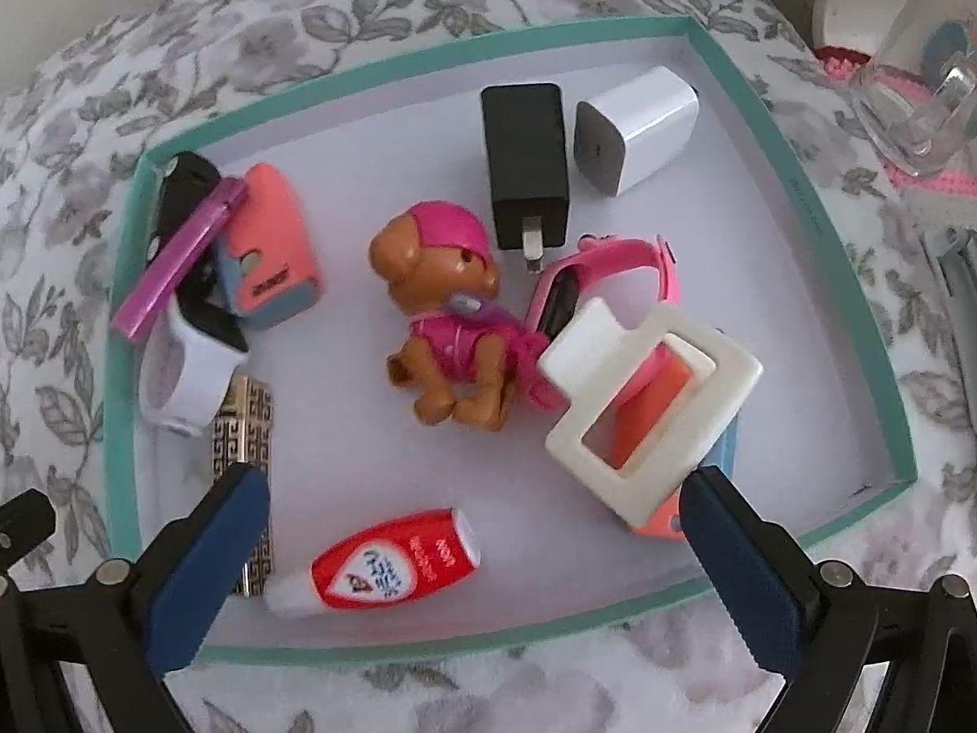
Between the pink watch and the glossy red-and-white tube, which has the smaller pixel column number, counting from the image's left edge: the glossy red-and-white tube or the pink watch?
the glossy red-and-white tube
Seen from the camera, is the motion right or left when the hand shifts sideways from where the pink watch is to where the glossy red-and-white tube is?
left
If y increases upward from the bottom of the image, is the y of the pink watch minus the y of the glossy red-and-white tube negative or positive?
positive
